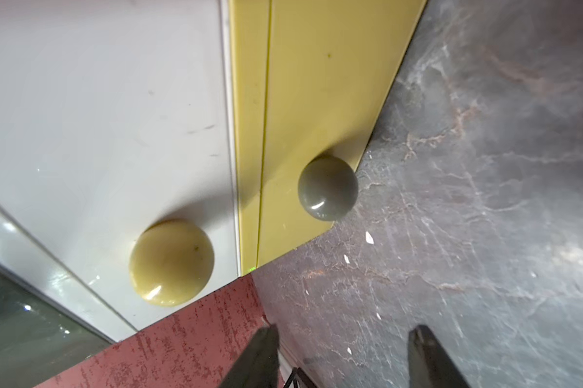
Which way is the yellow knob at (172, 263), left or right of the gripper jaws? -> Left
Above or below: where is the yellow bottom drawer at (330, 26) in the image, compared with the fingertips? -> Above
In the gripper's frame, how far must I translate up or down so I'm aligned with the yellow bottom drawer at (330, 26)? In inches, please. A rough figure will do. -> 3 in up
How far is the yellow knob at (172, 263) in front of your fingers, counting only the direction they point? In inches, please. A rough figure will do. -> 1 in
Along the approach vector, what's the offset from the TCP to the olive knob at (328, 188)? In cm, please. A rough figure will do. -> 6 cm
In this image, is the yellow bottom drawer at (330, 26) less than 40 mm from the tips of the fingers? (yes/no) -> No
